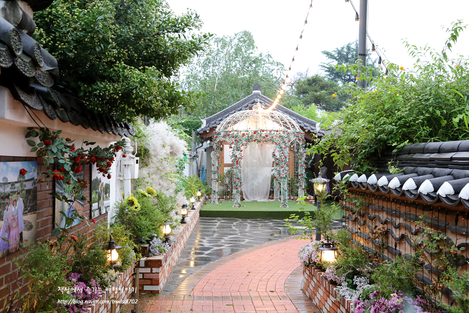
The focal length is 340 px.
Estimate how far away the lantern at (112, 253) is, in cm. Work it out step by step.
Endpoints: (110, 235), (110, 264)
Physical size ≈ 38.9 cm
Apparent size = 264 - 235 = 29 px
Distance from the camera = focal length × physical size / apparent size = 340 × 38.9 / 29 = 456.1 cm
